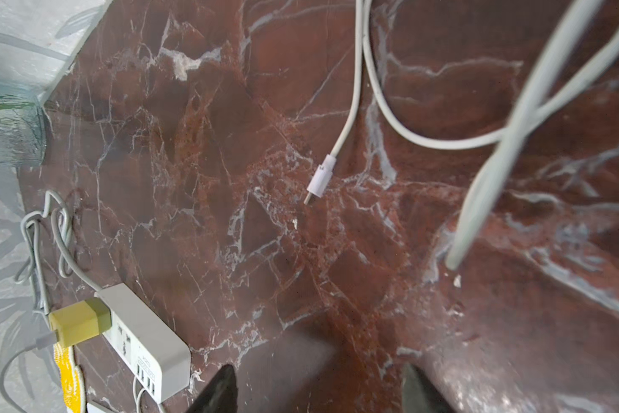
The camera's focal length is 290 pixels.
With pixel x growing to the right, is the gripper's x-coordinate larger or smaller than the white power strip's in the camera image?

larger

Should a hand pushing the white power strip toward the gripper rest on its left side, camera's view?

yes

